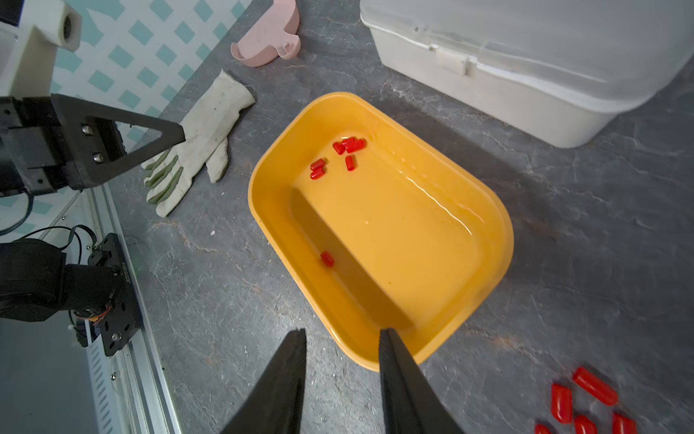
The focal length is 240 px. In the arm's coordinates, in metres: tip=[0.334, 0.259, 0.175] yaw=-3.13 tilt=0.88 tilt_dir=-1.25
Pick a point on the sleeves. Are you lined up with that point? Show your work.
Sleeves: pixel (347, 144)
Going straight down, the gripper lands at: (400, 325)
Gap right in the picture ≈ -0.050 m
Gap up in the picture ≈ 0.197 m
Picture right, in the arm's axes = (cos(yaw), sin(yaw)) = (cos(-3.13), sin(-3.13)) = (-1.000, -0.012)
Picture up, in the arm's axes = (-sin(yaw), cos(yaw)) = (0.012, -1.000)
Move = gap right × picture right + gap up × picture up = -0.050 × (-1.000, -0.012) + 0.197 × (0.012, -1.000) = (0.052, -0.196) m
Target = tip + move = (0.334, 0.259) + (0.052, -0.196) = (0.386, 0.063) m
Length of the move = √(0.052² + (-0.196)²) = 0.203 m
Lined up (within 0.02 m)? 0.203 ≥ 0.02, so no
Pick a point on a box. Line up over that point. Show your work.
Box: pixel (378, 229)
Going straight down, the gripper lands at: (400, 325)
Gap right in the picture ≈ -0.017 m
Gap up in the picture ≈ 0.092 m
Picture right, in the arm's axes = (cos(yaw), sin(yaw)) = (cos(-3.13), sin(-3.13)) = (-1.000, -0.012)
Picture up, in the arm's axes = (-sin(yaw), cos(yaw)) = (0.012, -1.000)
Move = gap right × picture right + gap up × picture up = -0.017 × (-1.000, -0.012) + 0.092 × (0.012, -1.000) = (0.018, -0.092) m
Target = tip + move = (0.334, 0.259) + (0.018, -0.092) = (0.352, 0.167) m
Length of the move = √(0.018² + (-0.092)²) = 0.094 m
Lined up before the move (within 0.02 m)? 0.094 ≥ 0.02, so no
